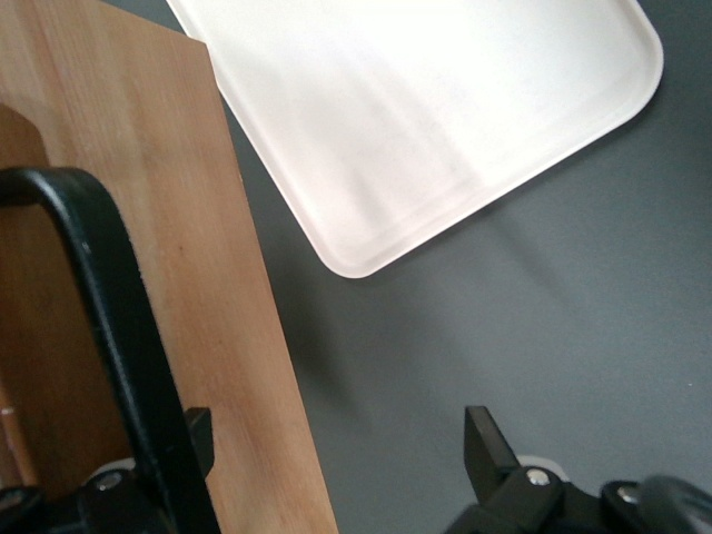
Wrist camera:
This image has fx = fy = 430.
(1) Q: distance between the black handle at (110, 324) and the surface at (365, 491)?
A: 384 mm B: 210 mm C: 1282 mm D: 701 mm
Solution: A: 384 mm
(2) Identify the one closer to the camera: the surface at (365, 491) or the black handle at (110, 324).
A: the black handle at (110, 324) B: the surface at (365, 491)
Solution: A: the black handle at (110, 324)
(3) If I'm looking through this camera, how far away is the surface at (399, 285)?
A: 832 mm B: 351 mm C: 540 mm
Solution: B: 351 mm
